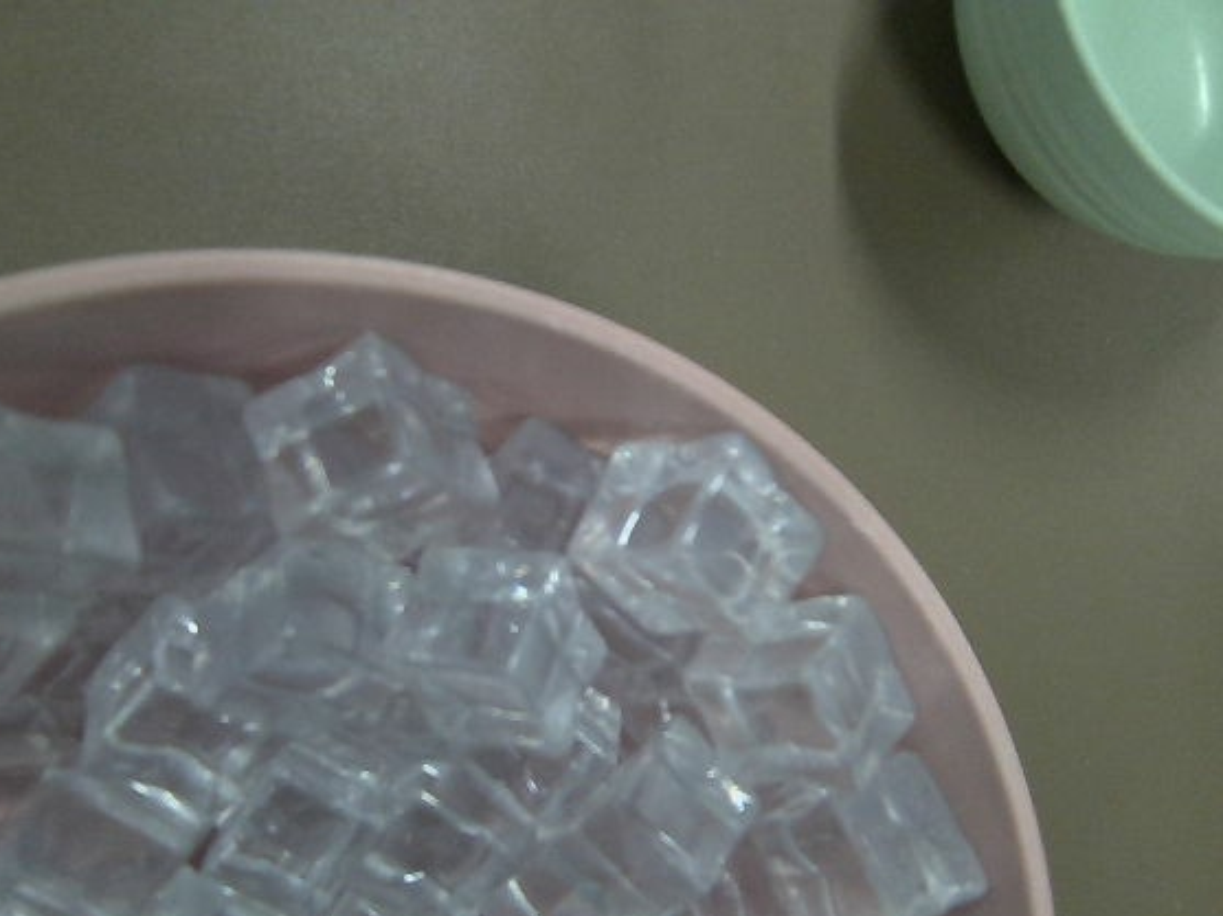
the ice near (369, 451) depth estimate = 13 cm
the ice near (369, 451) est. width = 3 cm
